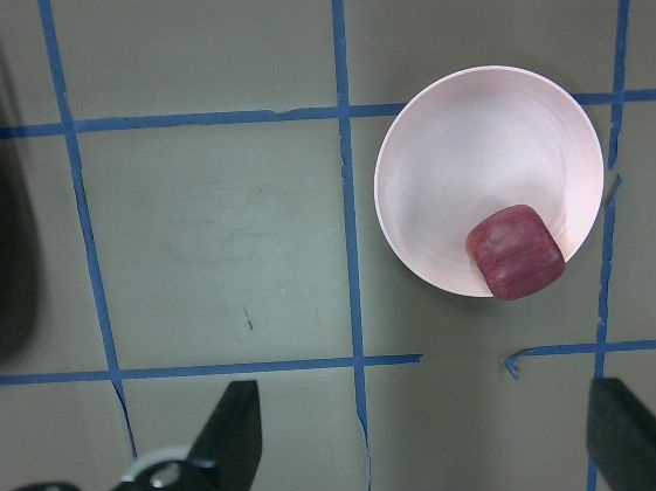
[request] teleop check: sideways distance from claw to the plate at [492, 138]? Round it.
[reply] Right 0.08m.
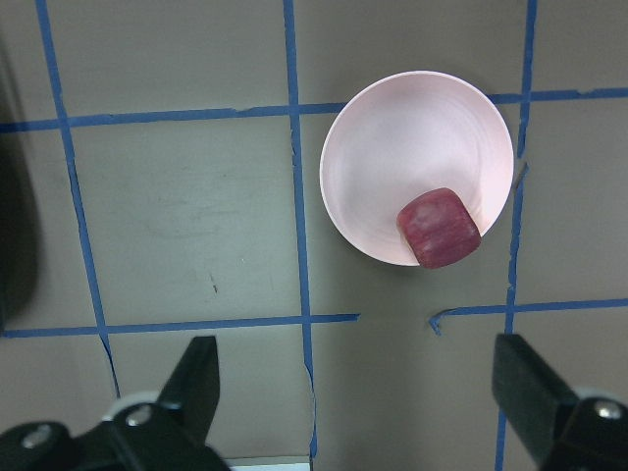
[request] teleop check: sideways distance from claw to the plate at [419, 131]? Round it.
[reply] Right 0.08m.
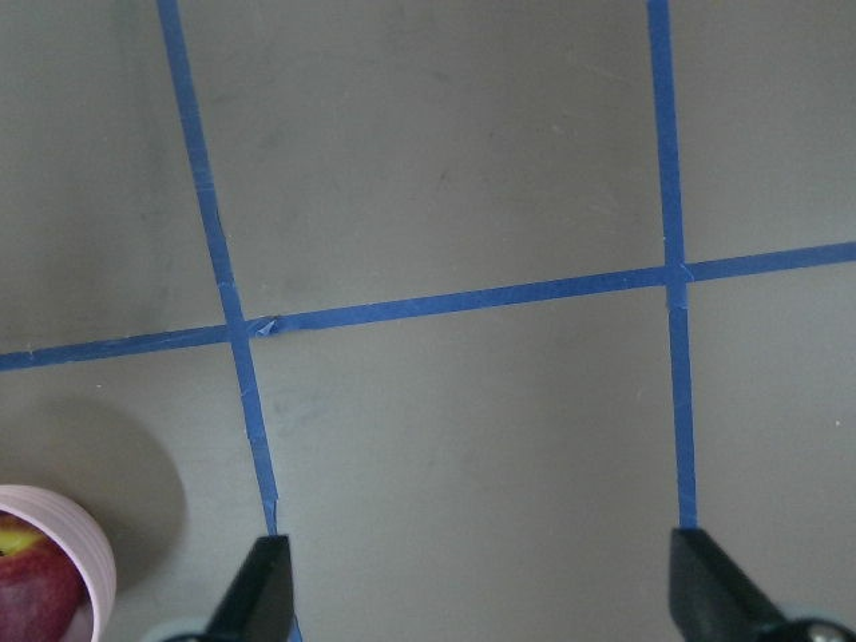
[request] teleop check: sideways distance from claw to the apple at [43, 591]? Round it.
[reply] Left 0.21m.
